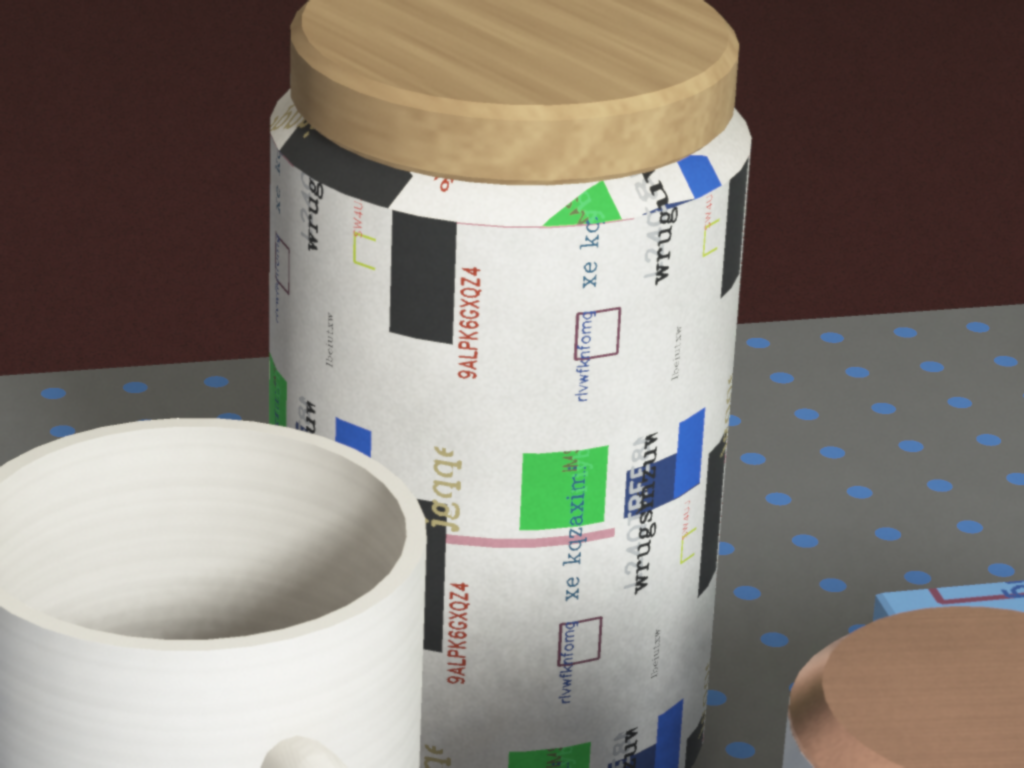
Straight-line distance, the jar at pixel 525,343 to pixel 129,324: 1.8 meters.
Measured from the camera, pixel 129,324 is 2.4 meters away.
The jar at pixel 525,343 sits 0.6 meters from the camera.
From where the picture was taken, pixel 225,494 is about 0.5 meters away.
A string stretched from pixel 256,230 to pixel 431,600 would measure 1.9 meters.
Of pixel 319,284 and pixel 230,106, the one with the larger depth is pixel 230,106.
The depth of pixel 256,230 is 2.5 meters.
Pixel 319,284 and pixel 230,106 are 2.2 meters apart.
